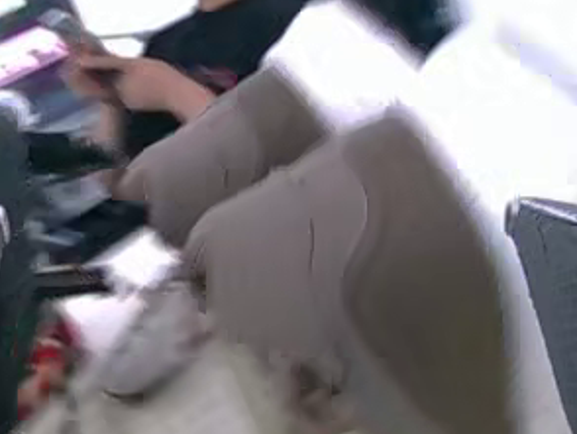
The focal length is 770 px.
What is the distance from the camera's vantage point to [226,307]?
0.19 metres

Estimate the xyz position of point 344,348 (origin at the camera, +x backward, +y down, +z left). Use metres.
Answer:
(-0.186, 0.031, -0.013)

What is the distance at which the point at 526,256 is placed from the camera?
0.10m

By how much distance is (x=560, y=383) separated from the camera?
0.312 feet

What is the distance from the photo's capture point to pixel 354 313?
7.15 inches

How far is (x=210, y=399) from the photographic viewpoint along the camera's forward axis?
59.4 centimetres

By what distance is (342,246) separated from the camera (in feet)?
0.59

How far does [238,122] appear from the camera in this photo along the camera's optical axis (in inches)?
9.84

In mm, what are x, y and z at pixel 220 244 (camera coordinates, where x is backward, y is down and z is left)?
(-190, 7, 17)

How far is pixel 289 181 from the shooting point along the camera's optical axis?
187mm

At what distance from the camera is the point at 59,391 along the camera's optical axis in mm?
665

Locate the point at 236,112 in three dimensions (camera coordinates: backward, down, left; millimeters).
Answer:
(-252, -34, 18)
